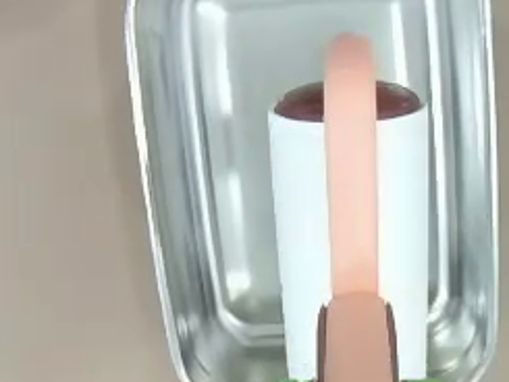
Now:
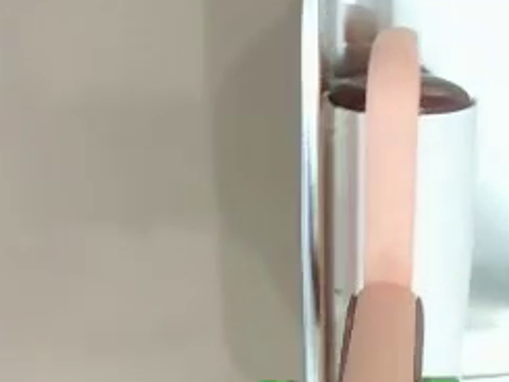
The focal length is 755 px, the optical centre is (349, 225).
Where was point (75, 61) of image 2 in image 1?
[16, 90]
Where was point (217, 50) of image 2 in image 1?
[109, 74]
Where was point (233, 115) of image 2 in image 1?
[125, 120]
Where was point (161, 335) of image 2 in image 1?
[89, 292]
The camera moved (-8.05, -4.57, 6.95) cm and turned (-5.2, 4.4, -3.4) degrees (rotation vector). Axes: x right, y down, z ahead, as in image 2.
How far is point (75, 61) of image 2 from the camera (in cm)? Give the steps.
In image 1: (16, 90)
Lens distortion: too large to triangulate
Depth by eye ≈ 21.8 cm
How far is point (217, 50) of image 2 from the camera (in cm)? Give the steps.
In image 1: (109, 74)
Lens distortion: too large to triangulate
Depth by eye ≈ 22.2 cm
